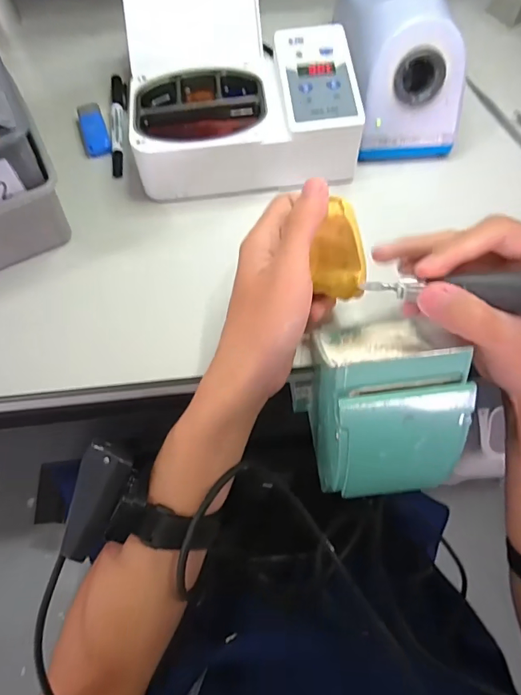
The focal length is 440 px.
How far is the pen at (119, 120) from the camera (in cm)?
43.4
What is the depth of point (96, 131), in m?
0.422
